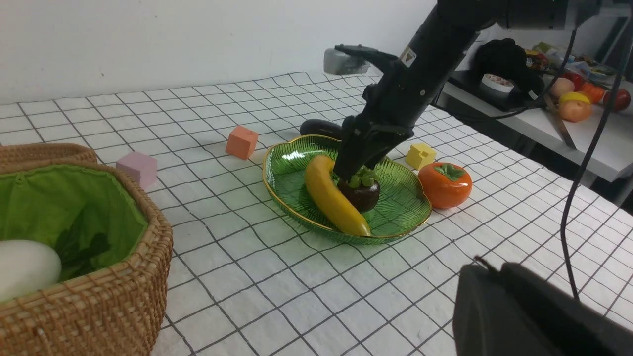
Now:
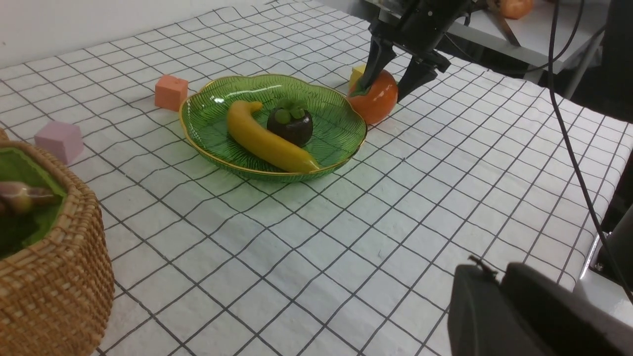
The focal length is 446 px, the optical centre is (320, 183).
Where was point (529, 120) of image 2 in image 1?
[582, 225]
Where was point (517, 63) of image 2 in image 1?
[570, 164]
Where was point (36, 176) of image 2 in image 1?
[122, 201]
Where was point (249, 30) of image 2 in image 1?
[318, 96]
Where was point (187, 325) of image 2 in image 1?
out of view
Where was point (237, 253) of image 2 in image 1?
[279, 305]
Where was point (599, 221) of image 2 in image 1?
out of view
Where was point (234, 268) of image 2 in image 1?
[275, 320]
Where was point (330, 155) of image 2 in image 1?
[381, 226]
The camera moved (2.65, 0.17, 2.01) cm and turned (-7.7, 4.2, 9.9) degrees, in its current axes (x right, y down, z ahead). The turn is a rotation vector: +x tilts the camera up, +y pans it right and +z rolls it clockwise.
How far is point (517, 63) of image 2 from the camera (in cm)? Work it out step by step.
In image 1: (570, 164)
Lens distortion: small
Corrected for the turn = (570, 164) rotated by (7.7, -4.2, -9.9) degrees = (522, 66)
Shift in x = 522 − 517 = 5 px, too small to triangulate
Estimated depth ≈ 121.8 cm
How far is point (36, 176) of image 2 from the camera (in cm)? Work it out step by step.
In image 1: (122, 201)
Lens distortion: small
Corrected for the turn = (122, 201) rotated by (7.7, -4.2, -9.9) degrees = (83, 179)
Shift in x = 83 − 36 = 47 px
Pixels from centre = 83 − 320 = -237 px
Depth = (focal length × move right − pixels from centre × move ahead) / shift = (446 × 2.65 − (-237) × 2.01) / 47 = (1181.9 − (-476.37)) / 47 = 1658.27 / 47 = 35.3 cm
